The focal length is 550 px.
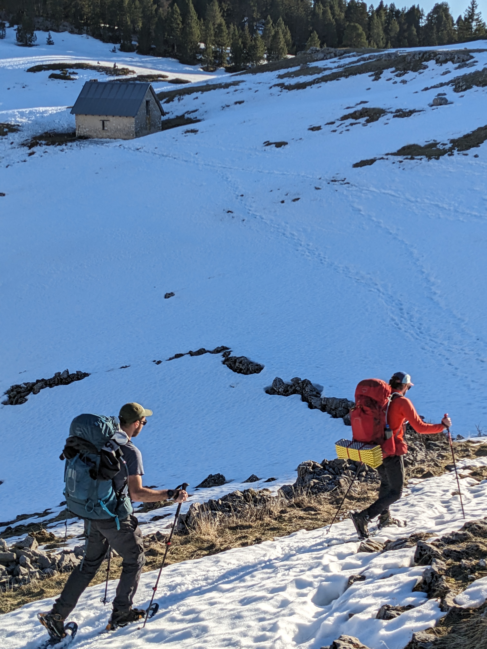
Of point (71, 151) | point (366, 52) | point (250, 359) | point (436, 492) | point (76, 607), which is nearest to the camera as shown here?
point (76, 607)

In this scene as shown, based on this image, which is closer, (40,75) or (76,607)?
(76,607)

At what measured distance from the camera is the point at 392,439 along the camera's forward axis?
5.84 m

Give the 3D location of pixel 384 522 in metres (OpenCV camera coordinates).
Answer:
(1.68, 2.35, 6.46)

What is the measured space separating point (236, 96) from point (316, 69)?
9.87 meters

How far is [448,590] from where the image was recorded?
431cm

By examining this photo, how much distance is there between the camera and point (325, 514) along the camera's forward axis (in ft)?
24.6

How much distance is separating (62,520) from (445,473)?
6450 millimetres

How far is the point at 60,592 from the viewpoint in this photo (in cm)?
593

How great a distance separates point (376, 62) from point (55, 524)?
54.5m

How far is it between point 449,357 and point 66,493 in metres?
12.6

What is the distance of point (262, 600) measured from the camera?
4.97 meters

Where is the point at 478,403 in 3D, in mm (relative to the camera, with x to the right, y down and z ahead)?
(5358, 1805, 12438)

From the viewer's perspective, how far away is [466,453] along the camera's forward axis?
30.3 ft

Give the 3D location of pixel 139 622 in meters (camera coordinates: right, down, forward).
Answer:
(-0.94, 2.70, 4.94)

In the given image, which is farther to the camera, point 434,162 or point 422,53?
point 422,53

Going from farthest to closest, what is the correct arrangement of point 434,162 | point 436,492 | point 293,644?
point 434,162 > point 436,492 > point 293,644

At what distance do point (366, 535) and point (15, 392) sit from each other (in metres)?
13.9

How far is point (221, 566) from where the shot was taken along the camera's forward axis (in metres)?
6.11

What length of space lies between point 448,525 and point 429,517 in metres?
0.52

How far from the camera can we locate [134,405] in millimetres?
4855

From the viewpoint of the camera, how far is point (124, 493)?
15.1 ft

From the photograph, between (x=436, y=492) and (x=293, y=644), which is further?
(x=436, y=492)
